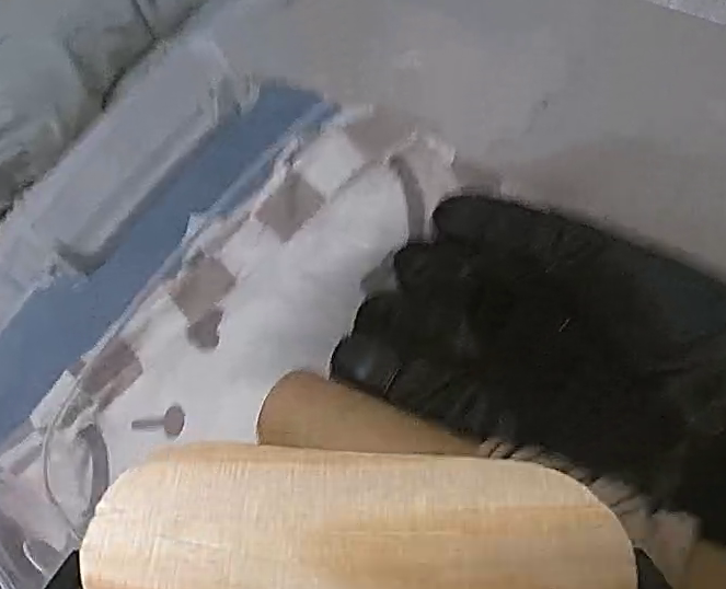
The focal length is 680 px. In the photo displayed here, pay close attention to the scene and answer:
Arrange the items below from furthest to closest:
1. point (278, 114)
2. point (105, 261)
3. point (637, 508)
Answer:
point (278, 114) > point (105, 261) > point (637, 508)

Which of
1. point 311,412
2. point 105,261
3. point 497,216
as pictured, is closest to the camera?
point 105,261

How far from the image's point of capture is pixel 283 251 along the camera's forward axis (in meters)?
0.421

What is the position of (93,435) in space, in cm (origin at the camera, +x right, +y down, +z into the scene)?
(-16.4, 8.2, 38.0)

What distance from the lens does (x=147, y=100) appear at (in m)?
0.230

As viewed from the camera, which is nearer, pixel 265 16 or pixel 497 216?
pixel 265 16

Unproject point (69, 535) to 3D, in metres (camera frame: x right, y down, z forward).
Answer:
(-0.172, 0.137, 0.347)

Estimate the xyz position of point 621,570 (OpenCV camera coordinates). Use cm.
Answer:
(3.9, 4.0, 8.8)

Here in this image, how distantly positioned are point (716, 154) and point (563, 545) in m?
0.388

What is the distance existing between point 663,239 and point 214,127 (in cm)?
26.2

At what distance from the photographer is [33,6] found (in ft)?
1.791

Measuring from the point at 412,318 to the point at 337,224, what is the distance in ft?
0.396

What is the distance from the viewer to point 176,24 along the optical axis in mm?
609

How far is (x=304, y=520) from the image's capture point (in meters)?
0.095

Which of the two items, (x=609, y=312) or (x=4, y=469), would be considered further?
(x=4, y=469)

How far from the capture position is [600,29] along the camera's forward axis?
20.2cm

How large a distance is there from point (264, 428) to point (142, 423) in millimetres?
146

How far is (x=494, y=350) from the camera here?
0.276 metres

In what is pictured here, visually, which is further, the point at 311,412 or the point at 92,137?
the point at 311,412

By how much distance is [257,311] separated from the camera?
40.5 centimetres

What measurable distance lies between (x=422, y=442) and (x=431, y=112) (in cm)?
27.2

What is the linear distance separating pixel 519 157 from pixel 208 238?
8.32 inches

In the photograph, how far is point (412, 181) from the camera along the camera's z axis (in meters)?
0.410
